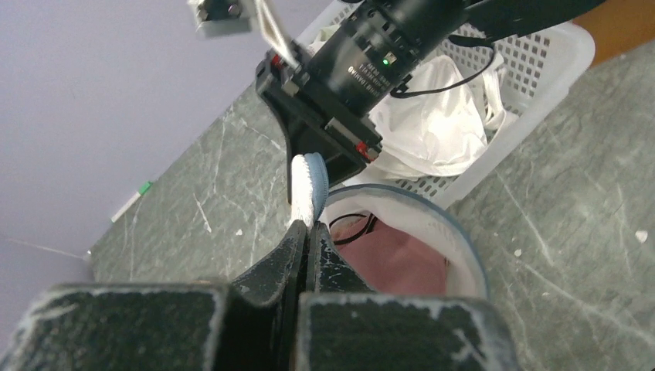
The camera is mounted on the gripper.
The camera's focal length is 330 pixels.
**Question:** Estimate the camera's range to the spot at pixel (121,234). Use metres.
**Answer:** 0.694 m

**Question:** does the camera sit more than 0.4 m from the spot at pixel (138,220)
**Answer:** yes

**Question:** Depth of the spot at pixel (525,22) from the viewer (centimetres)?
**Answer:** 17.5 cm

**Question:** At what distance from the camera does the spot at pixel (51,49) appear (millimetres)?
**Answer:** 498 mm

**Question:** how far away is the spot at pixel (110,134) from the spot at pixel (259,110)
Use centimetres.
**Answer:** 28.1 cm

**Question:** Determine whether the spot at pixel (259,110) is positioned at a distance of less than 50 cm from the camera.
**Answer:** no

